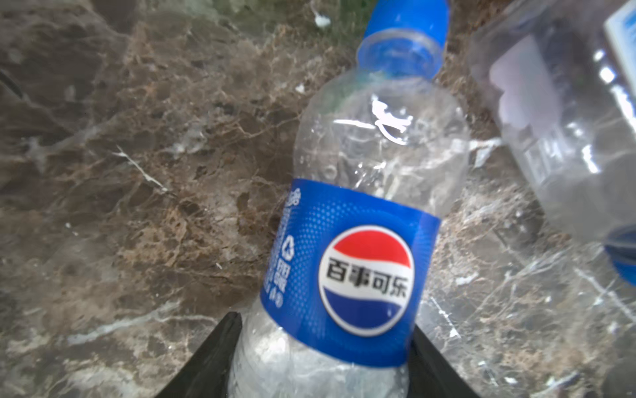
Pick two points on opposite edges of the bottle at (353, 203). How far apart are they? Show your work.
Physical size ≈ 4.8 cm
Edges: (291, 186), (438, 226)
Apparent size = sqrt((438 - 291)^2 + (226 - 186)^2) = 152 px
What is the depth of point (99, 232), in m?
0.096
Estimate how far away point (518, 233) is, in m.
0.139
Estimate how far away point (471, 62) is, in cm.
12.2
